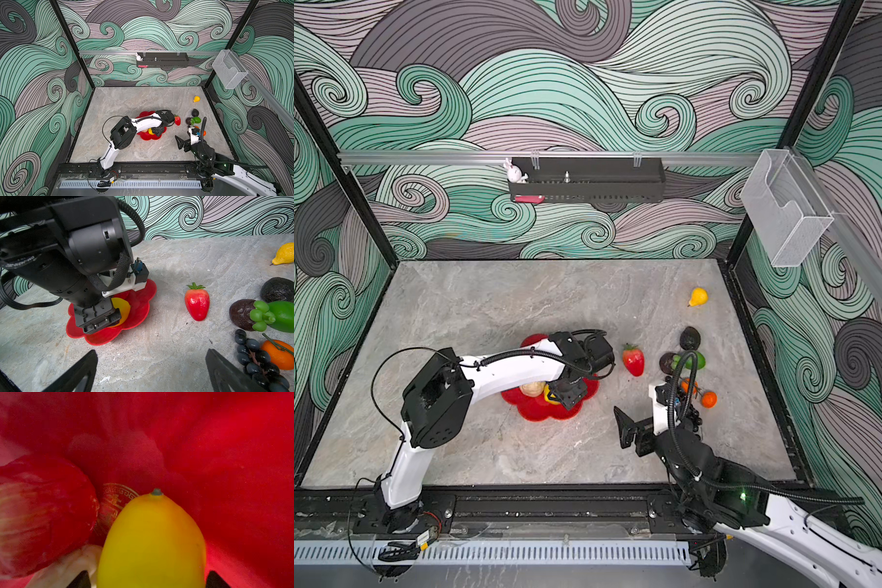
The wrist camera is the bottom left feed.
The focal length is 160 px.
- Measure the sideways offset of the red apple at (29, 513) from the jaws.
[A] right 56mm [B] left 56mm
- B
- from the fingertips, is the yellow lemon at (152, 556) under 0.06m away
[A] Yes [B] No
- A
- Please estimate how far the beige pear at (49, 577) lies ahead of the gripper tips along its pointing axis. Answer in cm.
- 0.5cm
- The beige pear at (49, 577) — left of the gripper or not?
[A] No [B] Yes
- B
